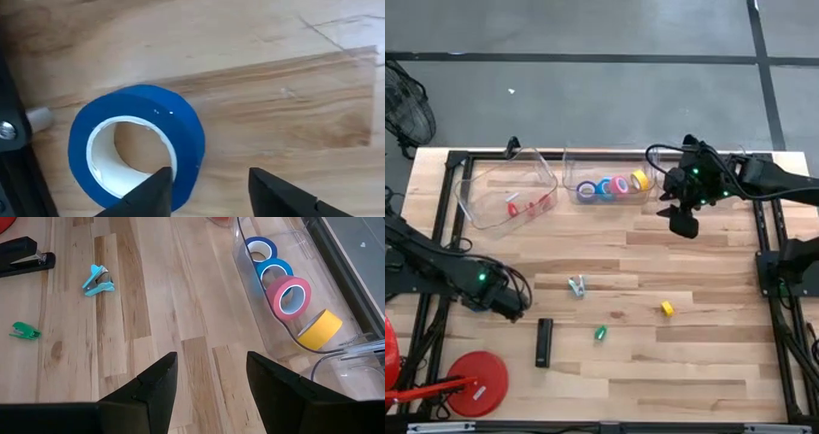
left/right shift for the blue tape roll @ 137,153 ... Left by 38 mm
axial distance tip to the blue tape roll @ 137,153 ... 31 mm
